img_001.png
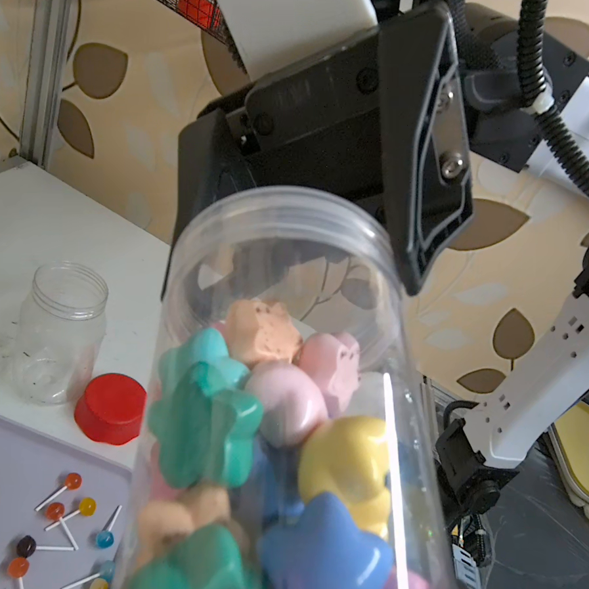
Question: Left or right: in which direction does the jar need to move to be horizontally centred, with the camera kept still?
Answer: right

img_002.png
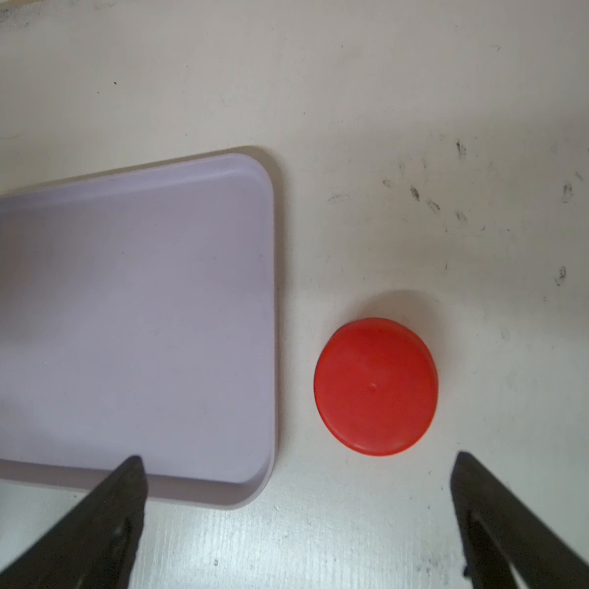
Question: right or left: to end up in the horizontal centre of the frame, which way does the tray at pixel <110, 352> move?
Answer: right

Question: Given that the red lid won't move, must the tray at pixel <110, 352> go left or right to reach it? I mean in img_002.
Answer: right

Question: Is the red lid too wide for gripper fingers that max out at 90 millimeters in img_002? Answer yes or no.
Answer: no

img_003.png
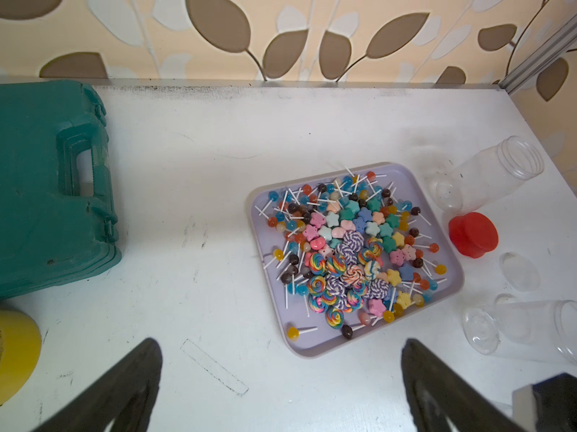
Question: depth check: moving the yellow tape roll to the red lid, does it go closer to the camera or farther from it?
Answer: farther

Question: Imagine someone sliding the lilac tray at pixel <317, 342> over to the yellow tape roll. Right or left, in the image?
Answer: left

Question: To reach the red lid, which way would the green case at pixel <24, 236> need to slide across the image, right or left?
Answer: right

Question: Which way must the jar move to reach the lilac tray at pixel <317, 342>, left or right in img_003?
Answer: left

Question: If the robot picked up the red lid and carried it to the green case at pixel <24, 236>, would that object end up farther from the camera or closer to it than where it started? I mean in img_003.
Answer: closer

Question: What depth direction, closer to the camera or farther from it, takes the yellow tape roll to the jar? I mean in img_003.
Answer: farther

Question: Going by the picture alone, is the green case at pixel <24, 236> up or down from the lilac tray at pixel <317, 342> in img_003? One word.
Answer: up

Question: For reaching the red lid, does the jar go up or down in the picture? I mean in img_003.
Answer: down

